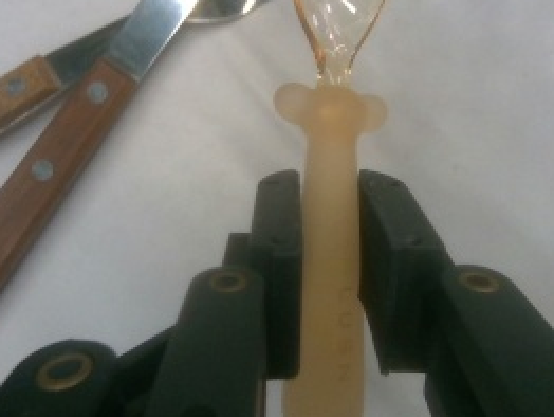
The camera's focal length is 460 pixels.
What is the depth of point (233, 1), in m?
0.148
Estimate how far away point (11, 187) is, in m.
0.130
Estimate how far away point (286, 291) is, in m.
0.070
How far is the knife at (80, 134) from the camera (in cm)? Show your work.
Physical size: about 1.5 cm
Opposite edges: (55, 116), (97, 147)
Size in pixels = sqrt((97 - 55)^2 + (147 - 116)^2) = 52 px
Depth = focal length * physical size / size in pixels = 460 * 1.5 / 52 = 13.3 cm
